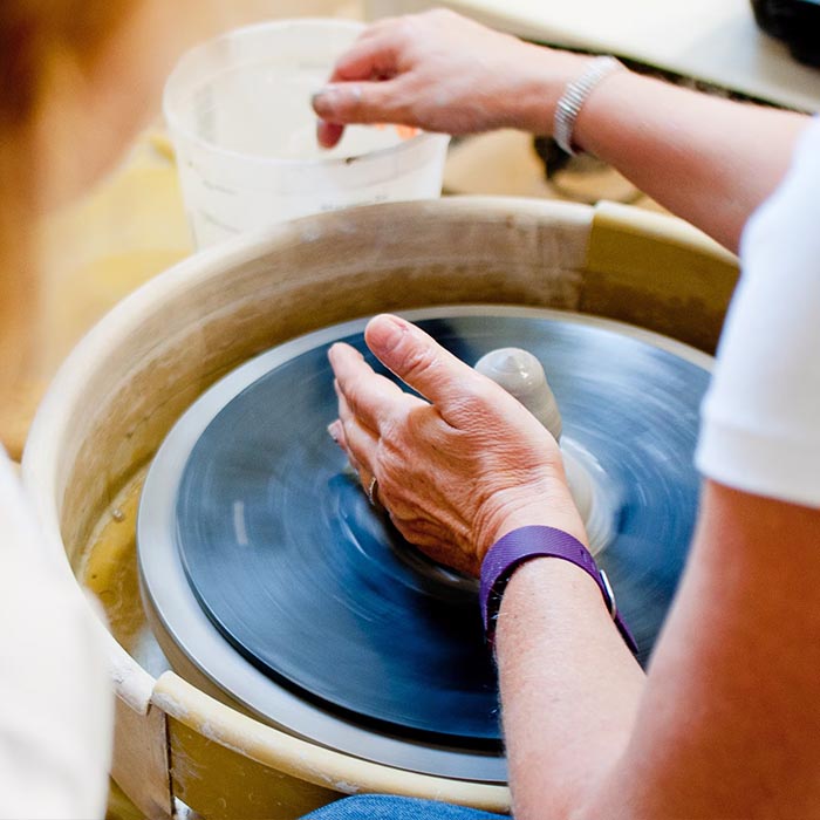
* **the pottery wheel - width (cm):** 31
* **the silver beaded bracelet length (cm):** 6
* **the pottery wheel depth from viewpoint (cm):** 84
